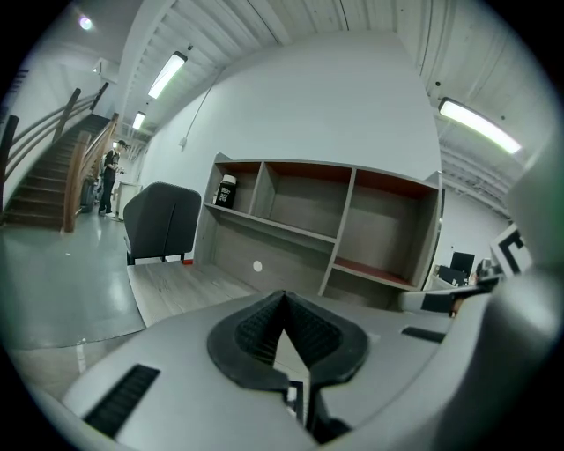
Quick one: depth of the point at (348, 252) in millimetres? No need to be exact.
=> In this image, the depth of the point at (348, 252) is roughly 420 mm.
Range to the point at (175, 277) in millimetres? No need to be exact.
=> The distance from the camera to the point at (175, 277) is 456 mm.
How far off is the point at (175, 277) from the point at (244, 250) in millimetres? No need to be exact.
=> The Euclidean distance from the point at (244, 250) to the point at (175, 277) measures 335 mm.
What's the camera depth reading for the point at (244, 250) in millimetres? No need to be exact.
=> Relative to the camera, the point at (244, 250) sits at a depth of 618 mm.
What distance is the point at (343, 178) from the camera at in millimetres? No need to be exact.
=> The distance between the lens and the point at (343, 178) is 399 mm.
